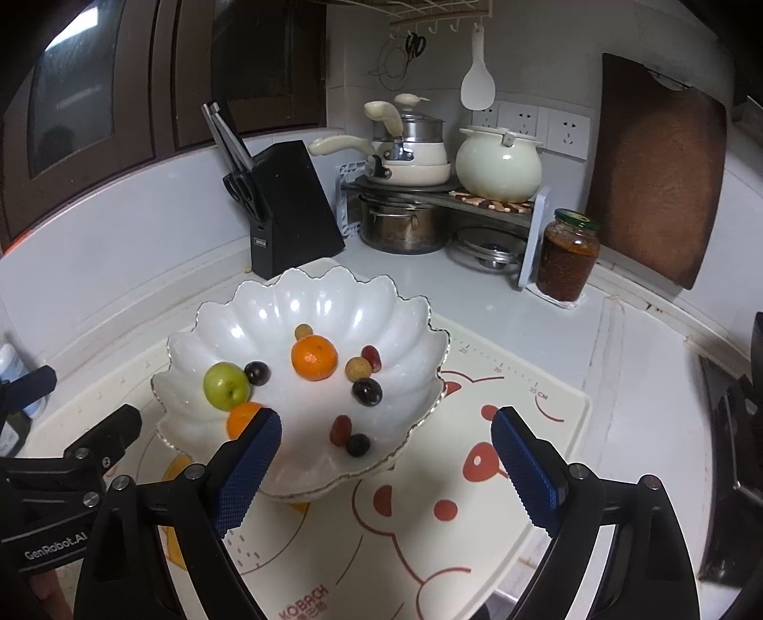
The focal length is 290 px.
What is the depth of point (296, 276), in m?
0.359
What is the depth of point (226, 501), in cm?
6.3
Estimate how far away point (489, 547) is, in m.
0.170
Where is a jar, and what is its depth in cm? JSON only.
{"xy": [571, 246], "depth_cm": 38.0}
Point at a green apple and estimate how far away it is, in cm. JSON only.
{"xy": [226, 384], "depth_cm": 24.1}
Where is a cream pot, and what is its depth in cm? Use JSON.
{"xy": [496, 162], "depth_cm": 39.8}
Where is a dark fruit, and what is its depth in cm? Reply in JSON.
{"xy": [366, 390], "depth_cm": 26.5}
